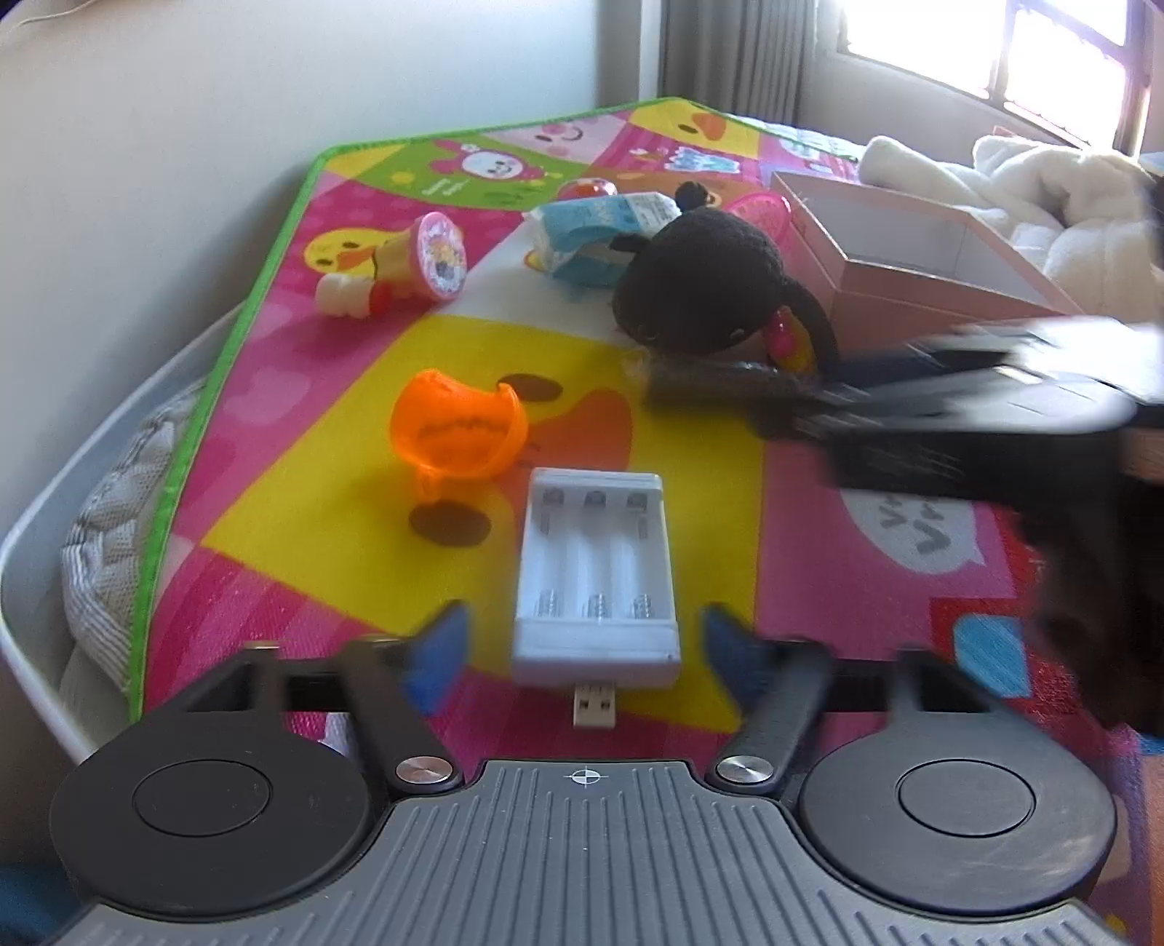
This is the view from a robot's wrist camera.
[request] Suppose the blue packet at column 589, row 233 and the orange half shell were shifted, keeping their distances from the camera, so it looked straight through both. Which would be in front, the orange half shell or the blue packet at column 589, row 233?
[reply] the orange half shell
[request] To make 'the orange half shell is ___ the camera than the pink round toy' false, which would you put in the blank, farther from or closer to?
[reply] farther from
